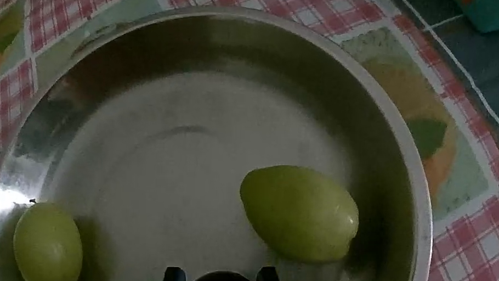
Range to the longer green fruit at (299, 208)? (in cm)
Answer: 12.9 centimetres
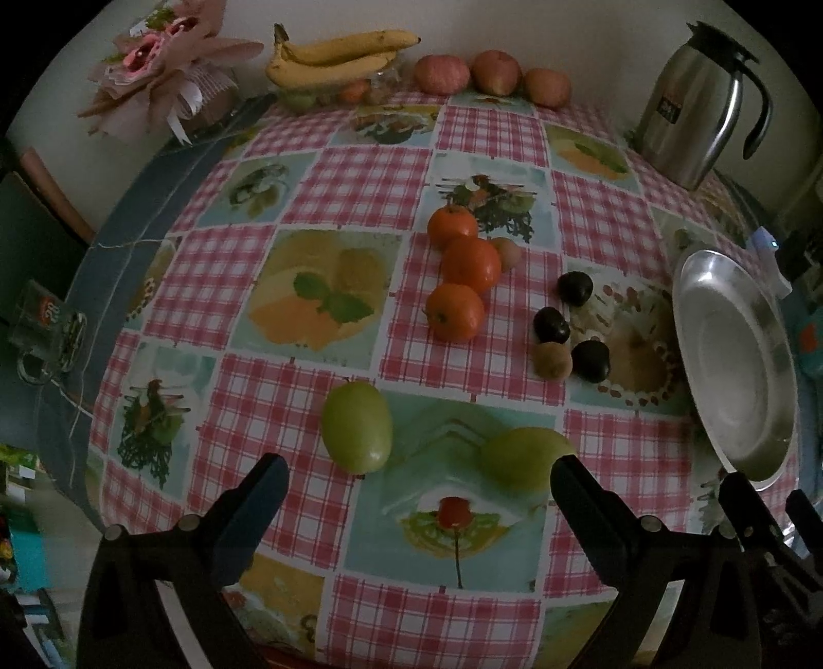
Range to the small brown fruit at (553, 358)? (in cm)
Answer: 18.1 centimetres
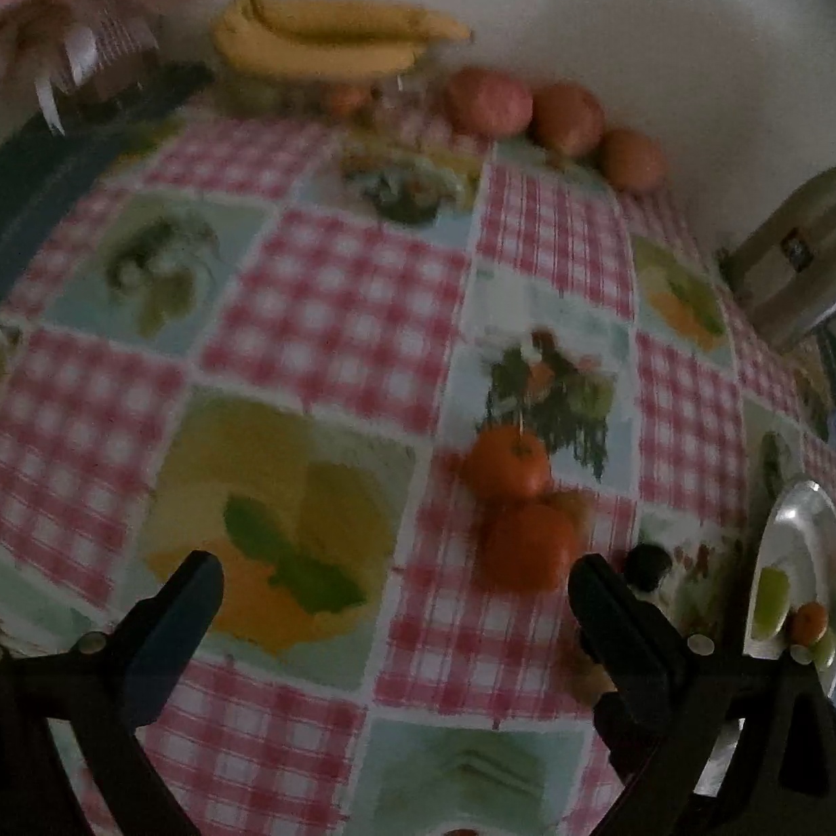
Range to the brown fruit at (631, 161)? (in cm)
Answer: 28.3 centimetres
